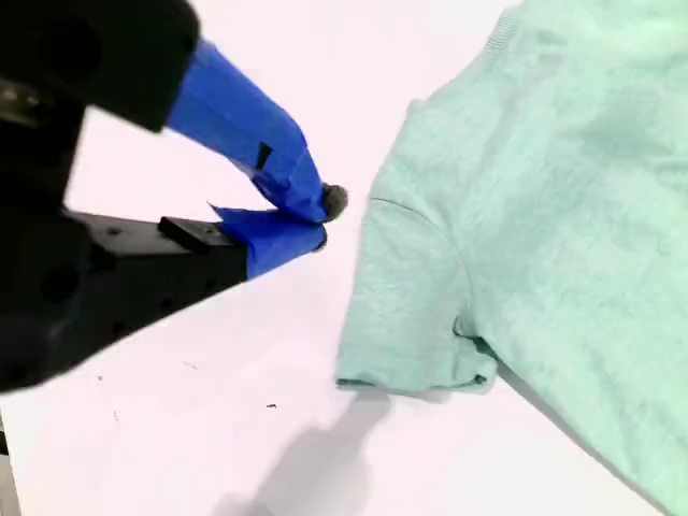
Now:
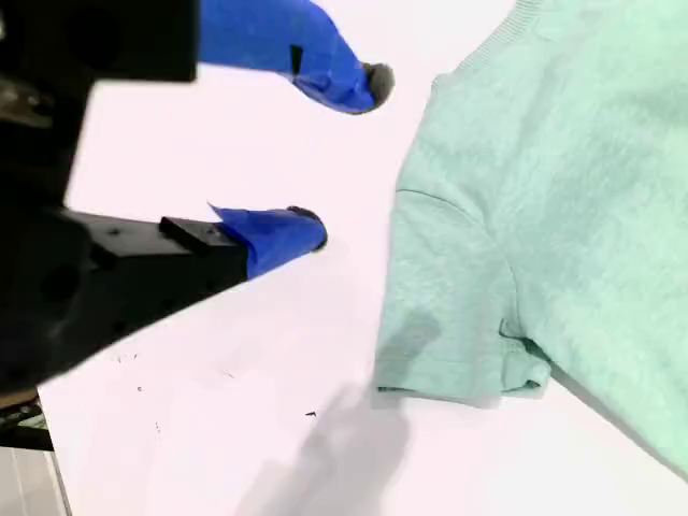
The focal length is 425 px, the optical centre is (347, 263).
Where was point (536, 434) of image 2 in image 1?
[482, 428]
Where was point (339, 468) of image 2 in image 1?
[295, 458]
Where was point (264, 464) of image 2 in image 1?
[222, 455]
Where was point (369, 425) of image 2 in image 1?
[327, 417]
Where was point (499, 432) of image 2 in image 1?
[448, 425]
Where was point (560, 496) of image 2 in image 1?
[499, 484]
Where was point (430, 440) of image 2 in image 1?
[384, 432]
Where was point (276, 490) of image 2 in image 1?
[231, 480]
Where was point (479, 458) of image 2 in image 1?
[429, 449]
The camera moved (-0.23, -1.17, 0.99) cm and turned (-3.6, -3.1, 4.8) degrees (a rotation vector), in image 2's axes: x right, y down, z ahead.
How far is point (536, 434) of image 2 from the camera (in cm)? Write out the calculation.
Match in image 1: (482, 428)
Lens distortion: small
Without the rotation = (482, 428) rotated by (3.6, 3.1, -4.8) degrees = (517, 388)
Disparity in y = 388 − 434 = -46 px
Pixels from centre = 388 − 263 = 125 px
Depth = (focal length × move down − pixels from centre × move ahead) ÷ disparity = (425 × (-1.17) − 125 × 0.99) ÷ (-46) = (-497.25 − 123.75) ÷ (-46) = -621 ÷ (-46) = 13.5 cm
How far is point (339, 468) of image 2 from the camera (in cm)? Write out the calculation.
Match in image 1: (295, 458)
Lens distortion: small
Without the rotation = (295, 458) rotated by (3.6, 3.1, -4.8) degrees = (334, 428)
Disparity in y = 428 − 468 = -40 px
Pixels from centre = 428 − 263 = 165 px
Depth = (focal length × move down − pixels from centre × move ahead) ÷ disparity = (425 × (-1.17) − 165 × 0.99) ÷ (-40) = (-497.25 − 163.35) ÷ (-40) = -660.6 ÷ (-40) = 16.5 cm
